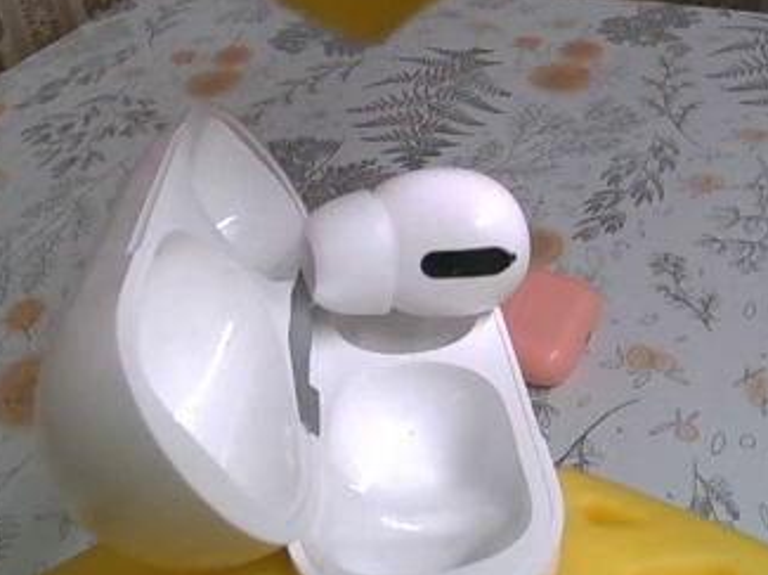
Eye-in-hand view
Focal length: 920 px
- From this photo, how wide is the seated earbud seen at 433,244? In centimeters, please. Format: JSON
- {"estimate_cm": 1.4}
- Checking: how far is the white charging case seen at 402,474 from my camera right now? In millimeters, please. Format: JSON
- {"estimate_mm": 81}
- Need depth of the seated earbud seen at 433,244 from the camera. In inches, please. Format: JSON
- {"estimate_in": 3.6}
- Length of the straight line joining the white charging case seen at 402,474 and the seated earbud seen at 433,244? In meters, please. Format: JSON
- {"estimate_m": 0.022}
